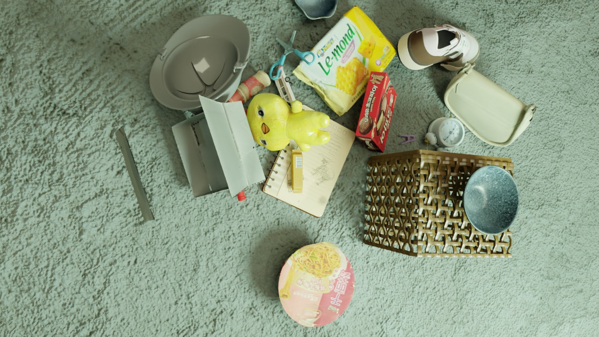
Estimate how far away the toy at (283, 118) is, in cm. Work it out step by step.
Opposite edges: (247, 120), (330, 120)
Actual span ≈ 17.8 cm
Span in pixels = 330 - 247 = 83 px
Focal length ≈ 430 px
Depth = focal length × actual span / span in pixels = 430 × 17.8 / 83 = 92.2 cm
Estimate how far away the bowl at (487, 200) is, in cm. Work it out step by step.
Opposite edges: (492, 165), (492, 234)
Actual span ≈ 14.0 cm
Span in pixels = 234 - 165 = 69 px
Depth = focal length × actual span / span in pixels = 430 × 14.0 / 69 = 87.2 cm
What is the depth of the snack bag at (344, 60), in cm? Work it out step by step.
Opposite edges: (378, 27), (317, 93)
Actual span ≈ 21.4 cm
Span in pixels = √((378 - 317)² + (93 - 27)²) = 90 px
Depth = focal length × actual span / span in pixels = 430 × 21.4 / 90 = 102.2 cm
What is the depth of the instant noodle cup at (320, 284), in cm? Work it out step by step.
Opposite edges: (317, 243), (317, 326)
Actual span ≈ 18.8 cm
Span in pixels = 326 - 243 = 83 px
Depth = focal length × actual span / span in pixels = 430 × 18.8 / 83 = 97.4 cm
